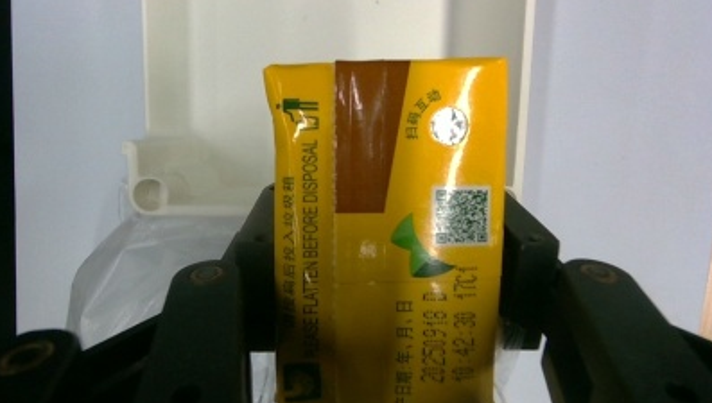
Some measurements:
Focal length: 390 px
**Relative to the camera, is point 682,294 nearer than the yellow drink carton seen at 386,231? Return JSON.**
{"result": false}

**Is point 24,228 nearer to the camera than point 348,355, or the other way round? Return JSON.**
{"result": "point 348,355"}

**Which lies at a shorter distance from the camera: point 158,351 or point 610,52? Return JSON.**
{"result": "point 158,351"}

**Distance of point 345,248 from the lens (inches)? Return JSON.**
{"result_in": 2.8}

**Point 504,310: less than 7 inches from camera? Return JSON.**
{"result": true}

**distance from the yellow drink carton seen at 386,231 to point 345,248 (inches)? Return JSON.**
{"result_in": 0.3}

